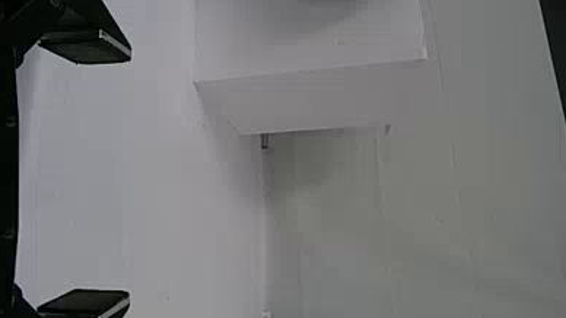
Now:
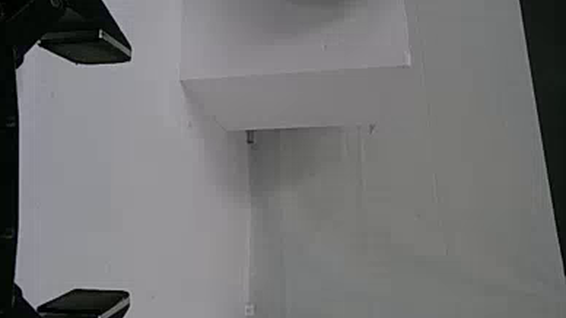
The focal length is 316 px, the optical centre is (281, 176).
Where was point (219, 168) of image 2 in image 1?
[233, 172]
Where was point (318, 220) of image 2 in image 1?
[335, 225]
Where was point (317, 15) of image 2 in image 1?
[328, 13]
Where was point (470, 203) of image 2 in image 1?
[493, 205]
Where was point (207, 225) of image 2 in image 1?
[222, 229]
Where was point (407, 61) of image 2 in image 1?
[423, 55]
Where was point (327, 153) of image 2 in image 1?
[342, 157]
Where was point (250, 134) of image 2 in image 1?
[264, 139]
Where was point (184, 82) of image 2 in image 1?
[197, 83]
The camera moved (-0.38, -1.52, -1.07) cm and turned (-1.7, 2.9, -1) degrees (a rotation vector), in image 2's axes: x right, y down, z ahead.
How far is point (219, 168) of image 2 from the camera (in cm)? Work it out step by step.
Same point in image 1: (233, 172)
Lens distortion: small
Corrected for the turn = (233, 172) rotated by (1.7, -2.9, 1) degrees = (217, 162)
Parallax in y = 162 − 168 = -6 px, too small to triangulate
Estimated depth ≈ 78.2 cm
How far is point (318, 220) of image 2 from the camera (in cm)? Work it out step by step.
Same point in image 1: (335, 225)
Lens distortion: small
Corrected for the turn = (335, 225) rotated by (1.7, -2.9, 1) degrees = (318, 216)
Parallax in y = 216 − 220 = -4 px, too small to triangulate
Estimated depth ≈ 105.3 cm
